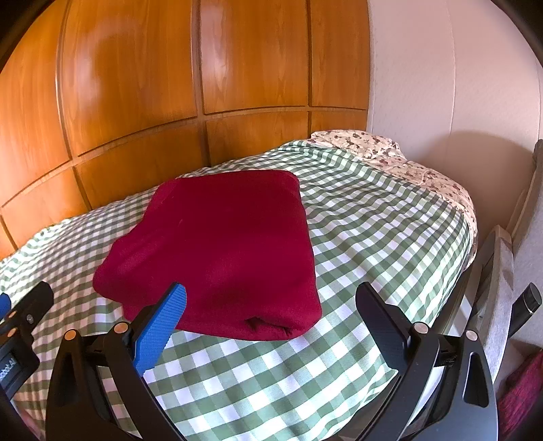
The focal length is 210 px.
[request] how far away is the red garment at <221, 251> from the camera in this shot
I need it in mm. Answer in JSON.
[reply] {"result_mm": 173}
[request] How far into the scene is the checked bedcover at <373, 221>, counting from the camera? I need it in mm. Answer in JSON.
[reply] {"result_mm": 301}
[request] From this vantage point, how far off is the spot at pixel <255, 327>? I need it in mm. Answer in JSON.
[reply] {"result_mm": 150}
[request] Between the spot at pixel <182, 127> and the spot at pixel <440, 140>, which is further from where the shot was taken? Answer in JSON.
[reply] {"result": "spot at pixel <440, 140>"}
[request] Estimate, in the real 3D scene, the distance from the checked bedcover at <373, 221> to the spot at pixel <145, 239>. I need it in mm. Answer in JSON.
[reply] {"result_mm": 310}
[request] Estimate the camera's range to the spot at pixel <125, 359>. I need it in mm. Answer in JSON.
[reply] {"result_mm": 47}
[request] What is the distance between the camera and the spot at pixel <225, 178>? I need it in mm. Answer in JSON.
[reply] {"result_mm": 298}
